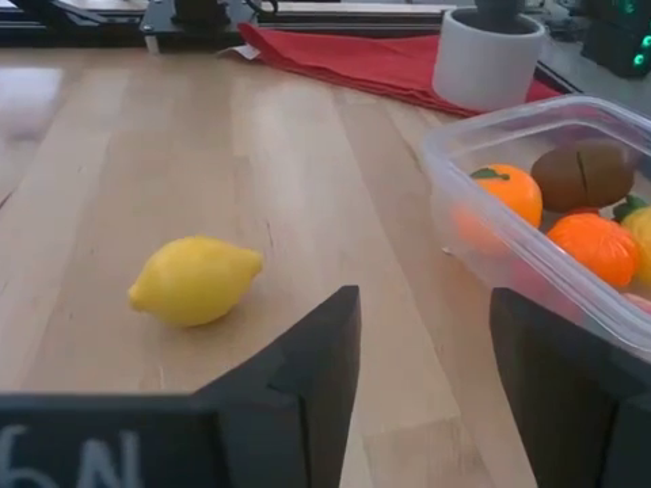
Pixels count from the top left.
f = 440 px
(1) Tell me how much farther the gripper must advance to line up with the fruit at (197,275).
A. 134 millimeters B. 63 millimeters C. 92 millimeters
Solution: C. 92 millimeters
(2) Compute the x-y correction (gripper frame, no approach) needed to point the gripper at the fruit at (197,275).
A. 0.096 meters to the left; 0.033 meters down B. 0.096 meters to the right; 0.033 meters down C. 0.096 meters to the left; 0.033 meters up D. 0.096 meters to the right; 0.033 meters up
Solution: A. 0.096 meters to the left; 0.033 meters down
